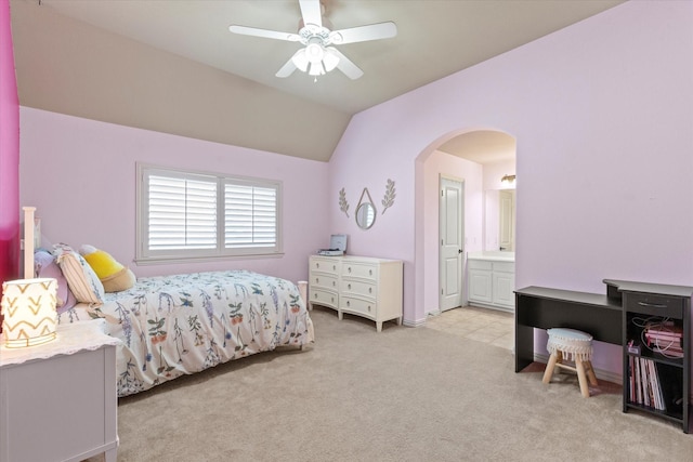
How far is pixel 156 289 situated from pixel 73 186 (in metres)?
1.62

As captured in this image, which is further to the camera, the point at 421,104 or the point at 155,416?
the point at 421,104

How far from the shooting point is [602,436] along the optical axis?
1997mm

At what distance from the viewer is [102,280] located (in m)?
2.67

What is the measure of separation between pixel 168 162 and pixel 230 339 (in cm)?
238

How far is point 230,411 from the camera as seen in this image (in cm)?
227

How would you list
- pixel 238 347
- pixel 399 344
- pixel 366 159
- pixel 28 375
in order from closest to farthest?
pixel 28 375 → pixel 238 347 → pixel 399 344 → pixel 366 159

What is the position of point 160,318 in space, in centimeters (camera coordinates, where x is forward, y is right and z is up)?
(257, -145, -69)

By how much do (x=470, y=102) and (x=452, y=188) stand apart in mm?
1937

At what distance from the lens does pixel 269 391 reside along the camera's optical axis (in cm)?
256

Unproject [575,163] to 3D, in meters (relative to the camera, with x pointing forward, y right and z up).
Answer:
(2.90, 2.02, 0.59)

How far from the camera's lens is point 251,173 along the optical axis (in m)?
4.75

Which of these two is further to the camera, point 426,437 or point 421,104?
point 421,104

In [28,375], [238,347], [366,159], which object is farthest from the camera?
[366,159]

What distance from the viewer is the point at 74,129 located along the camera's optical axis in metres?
3.38

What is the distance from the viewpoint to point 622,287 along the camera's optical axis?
7.68 ft

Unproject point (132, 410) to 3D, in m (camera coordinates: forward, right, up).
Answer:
(2.29, -1.49, -1.25)

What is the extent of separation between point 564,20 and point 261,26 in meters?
2.63

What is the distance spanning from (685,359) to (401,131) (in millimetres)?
3472

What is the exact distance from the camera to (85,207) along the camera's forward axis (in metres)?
3.45

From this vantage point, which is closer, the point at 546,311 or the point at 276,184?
the point at 546,311

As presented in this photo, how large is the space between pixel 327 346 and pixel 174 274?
209 centimetres

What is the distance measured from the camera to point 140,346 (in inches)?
96.8
